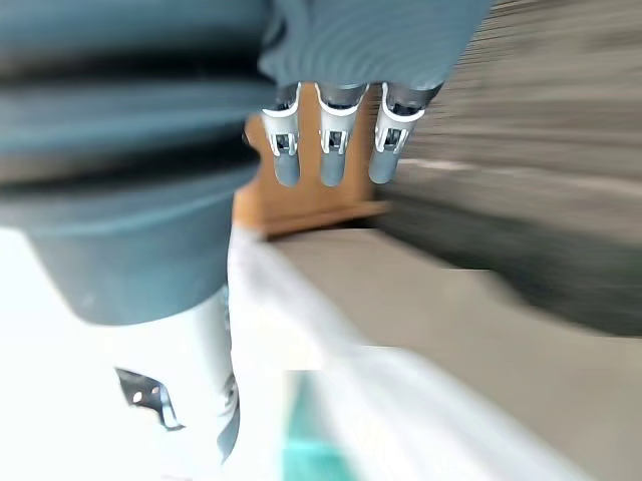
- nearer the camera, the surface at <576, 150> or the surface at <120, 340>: the surface at <120, 340>
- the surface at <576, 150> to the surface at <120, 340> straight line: 67.4 centimeters
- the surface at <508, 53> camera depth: 55.4 centimeters
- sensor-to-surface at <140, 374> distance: 12.6 centimeters
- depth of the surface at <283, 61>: 6.2 centimeters
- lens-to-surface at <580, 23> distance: 45.6 centimeters
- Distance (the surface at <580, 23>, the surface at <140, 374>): 71.5 centimeters
